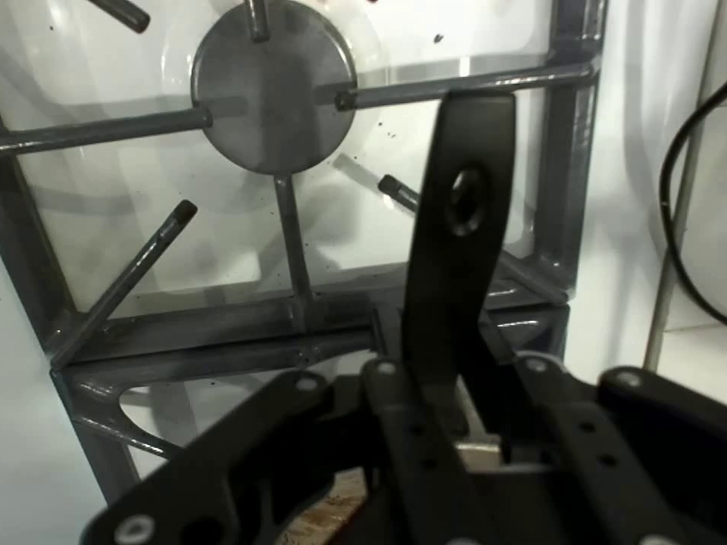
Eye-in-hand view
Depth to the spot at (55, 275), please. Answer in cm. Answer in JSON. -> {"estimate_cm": 25.4}
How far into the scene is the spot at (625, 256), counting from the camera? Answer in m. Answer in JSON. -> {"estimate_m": 0.283}
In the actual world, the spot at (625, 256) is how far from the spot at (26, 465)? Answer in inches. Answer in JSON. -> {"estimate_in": 13.5}
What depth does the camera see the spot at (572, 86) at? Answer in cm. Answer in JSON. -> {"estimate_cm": 23.4}
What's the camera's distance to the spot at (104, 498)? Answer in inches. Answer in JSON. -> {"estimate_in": 12.8}
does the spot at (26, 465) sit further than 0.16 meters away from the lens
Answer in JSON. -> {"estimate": true}
